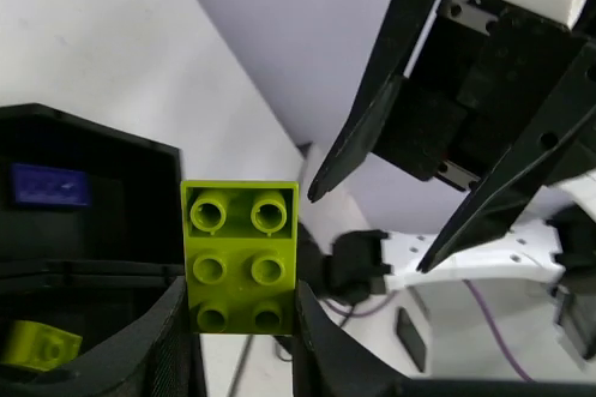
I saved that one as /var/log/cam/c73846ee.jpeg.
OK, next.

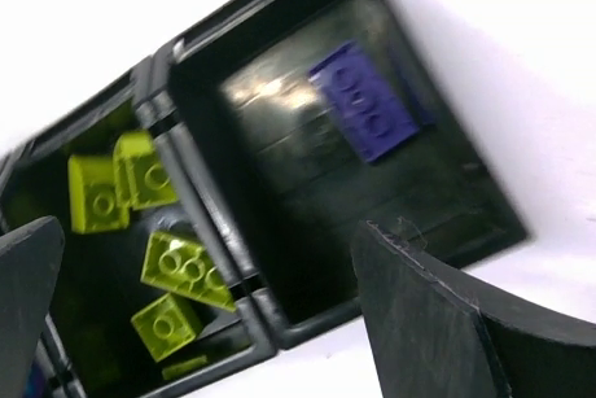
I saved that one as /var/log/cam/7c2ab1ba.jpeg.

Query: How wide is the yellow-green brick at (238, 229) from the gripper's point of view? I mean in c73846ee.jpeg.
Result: Around 3.1 cm across.
